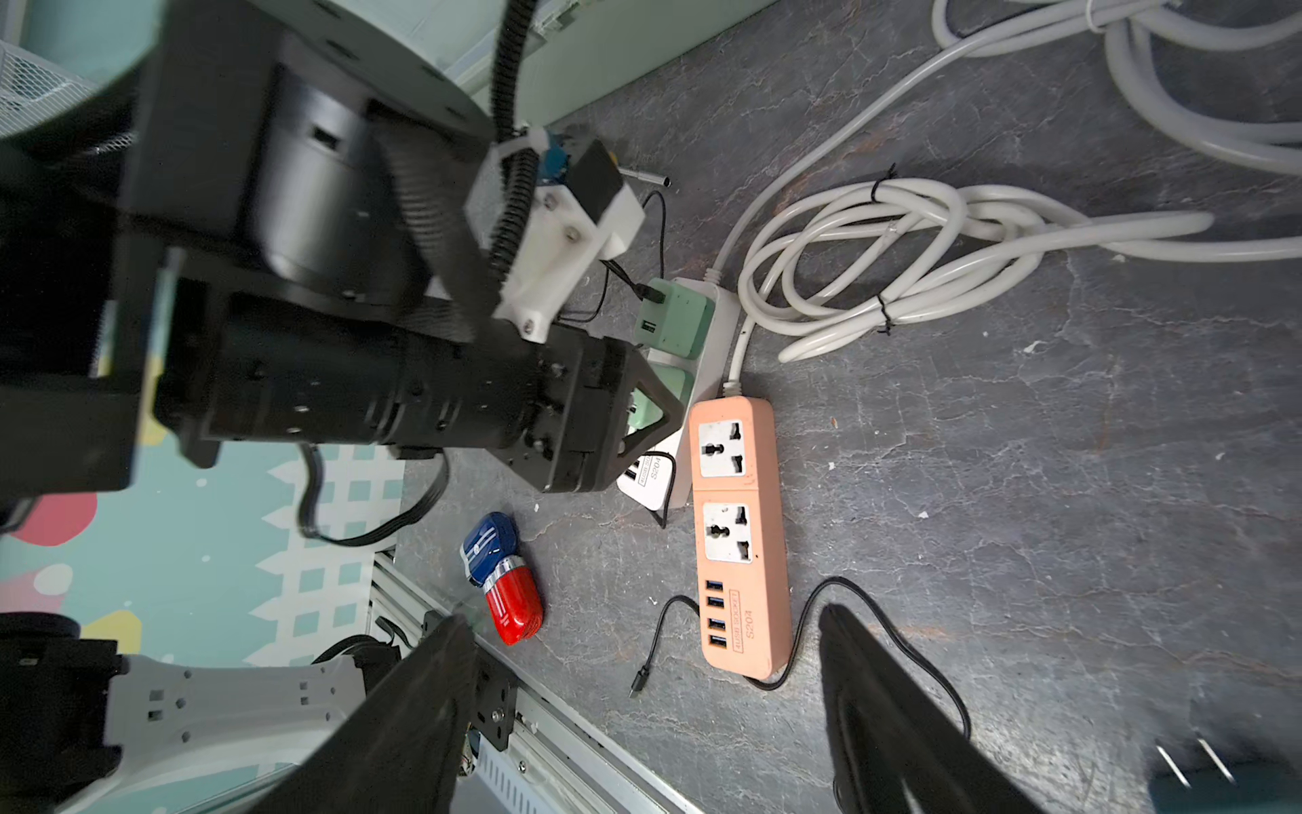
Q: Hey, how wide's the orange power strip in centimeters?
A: 5.6 centimetres.
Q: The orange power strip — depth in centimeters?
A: 28.5 centimetres.
